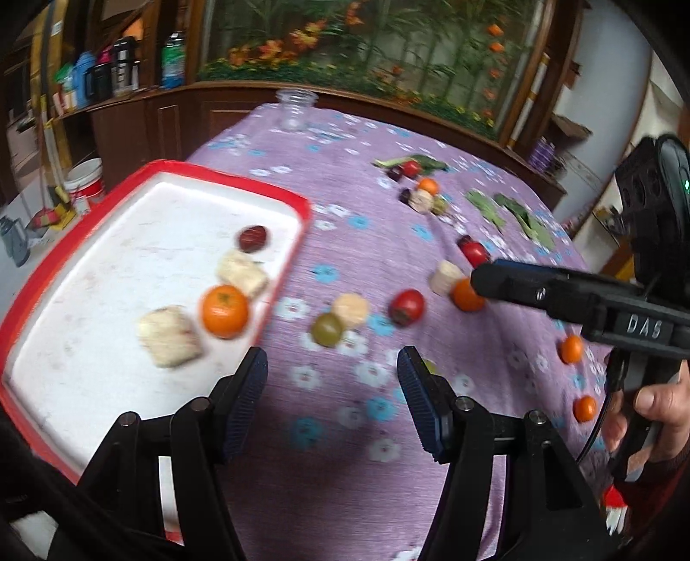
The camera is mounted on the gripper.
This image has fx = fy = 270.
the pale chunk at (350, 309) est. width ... 1.1 in
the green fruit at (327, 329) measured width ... 0.9 in
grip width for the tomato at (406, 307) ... 1.3 in
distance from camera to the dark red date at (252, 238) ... 8.6 in
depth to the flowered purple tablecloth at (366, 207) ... 12.9 in
